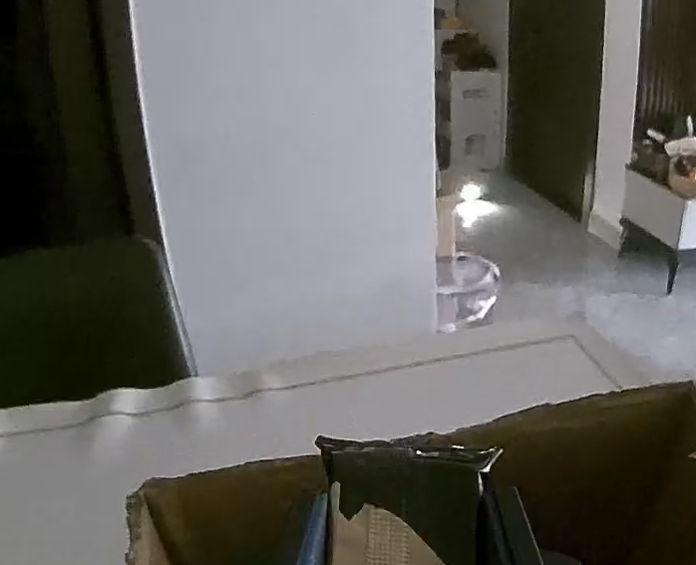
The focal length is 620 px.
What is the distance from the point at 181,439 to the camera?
453mm

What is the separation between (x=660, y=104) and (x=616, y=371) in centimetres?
209.9

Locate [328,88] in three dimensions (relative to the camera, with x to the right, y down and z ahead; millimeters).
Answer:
(-43, -389, 1184)

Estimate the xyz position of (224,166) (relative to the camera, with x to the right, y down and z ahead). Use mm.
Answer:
(-249, -235, 1206)

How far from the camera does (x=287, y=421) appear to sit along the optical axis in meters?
0.469

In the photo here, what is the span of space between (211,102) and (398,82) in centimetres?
37.5

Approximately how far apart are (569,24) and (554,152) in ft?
2.147

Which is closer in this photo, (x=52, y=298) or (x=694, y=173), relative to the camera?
(x=52, y=298)

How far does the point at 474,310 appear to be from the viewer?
5.477 feet

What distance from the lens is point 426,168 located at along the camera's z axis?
1.307 m

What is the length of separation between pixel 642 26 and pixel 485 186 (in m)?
1.391

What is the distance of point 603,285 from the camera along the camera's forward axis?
2.173 metres

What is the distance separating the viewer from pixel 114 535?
1.198 ft

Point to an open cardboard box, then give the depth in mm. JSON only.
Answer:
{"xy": [621, 458], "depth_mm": 235}

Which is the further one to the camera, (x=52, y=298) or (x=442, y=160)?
(x=442, y=160)

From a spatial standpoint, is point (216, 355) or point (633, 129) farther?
point (633, 129)

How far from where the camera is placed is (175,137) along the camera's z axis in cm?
115.8

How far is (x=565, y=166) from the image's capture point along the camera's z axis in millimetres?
2791
